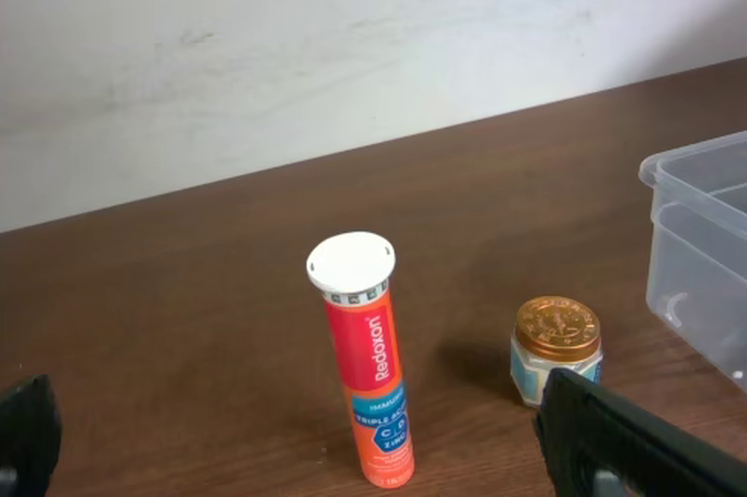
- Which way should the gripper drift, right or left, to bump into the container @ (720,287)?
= right
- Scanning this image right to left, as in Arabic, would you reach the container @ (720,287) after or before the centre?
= before
